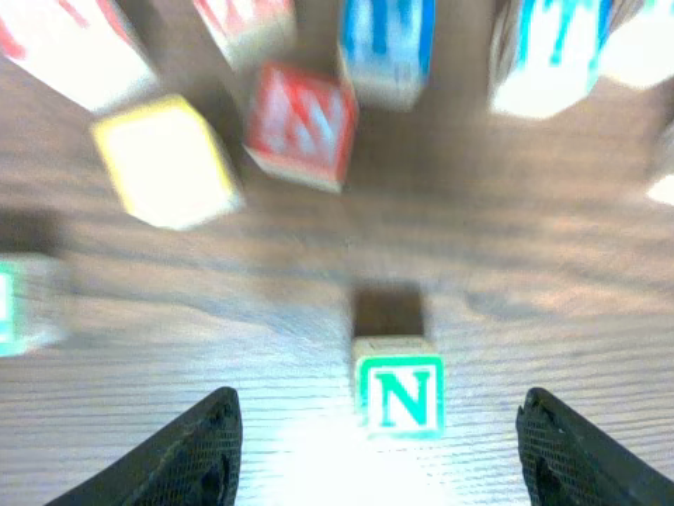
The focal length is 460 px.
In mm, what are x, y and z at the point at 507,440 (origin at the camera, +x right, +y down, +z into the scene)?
(73, 80, 187)

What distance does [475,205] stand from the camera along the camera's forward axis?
185mm

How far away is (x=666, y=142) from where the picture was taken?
0.604ft

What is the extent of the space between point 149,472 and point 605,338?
18.8cm

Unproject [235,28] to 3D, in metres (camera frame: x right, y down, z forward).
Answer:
(-0.034, -0.076, 0.157)

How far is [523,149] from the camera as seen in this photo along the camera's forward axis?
0.608ft

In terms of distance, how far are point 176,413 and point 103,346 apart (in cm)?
3.8

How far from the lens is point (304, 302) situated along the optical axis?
0.602 feet

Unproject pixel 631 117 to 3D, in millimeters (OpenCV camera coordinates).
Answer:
(128, -59, 187)

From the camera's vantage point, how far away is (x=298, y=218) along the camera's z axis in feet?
0.600

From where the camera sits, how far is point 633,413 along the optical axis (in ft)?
0.621

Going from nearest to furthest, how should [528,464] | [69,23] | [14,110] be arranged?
[528,464], [69,23], [14,110]

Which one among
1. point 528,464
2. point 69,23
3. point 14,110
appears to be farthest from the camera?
point 14,110

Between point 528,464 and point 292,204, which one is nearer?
point 528,464

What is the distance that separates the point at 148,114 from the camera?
15.0 centimetres

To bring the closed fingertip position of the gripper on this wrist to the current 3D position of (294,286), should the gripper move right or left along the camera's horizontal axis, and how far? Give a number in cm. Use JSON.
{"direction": "left", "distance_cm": 2.4}

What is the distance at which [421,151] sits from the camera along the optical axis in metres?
0.184

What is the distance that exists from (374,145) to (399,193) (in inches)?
0.85

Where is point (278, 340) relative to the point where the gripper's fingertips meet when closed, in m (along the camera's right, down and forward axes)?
(-0.030, 0.001, 0.089)

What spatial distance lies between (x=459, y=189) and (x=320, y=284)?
0.226ft

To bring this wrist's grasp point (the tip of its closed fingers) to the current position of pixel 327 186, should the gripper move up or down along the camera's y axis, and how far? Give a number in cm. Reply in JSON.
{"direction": "up", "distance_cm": 5.9}

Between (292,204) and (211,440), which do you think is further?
(292,204)

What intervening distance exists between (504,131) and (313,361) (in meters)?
0.123

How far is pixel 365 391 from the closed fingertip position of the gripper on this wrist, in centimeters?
6.1

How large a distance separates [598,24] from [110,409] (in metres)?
0.231

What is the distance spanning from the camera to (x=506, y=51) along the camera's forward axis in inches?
6.57

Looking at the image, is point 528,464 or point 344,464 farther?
point 344,464
